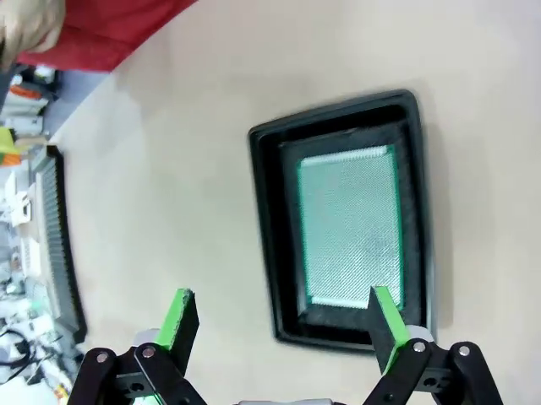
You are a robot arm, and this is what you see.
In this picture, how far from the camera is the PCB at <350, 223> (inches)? About 8.6 inches
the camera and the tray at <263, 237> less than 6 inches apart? No
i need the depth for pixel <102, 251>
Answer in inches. About 19.5 inches
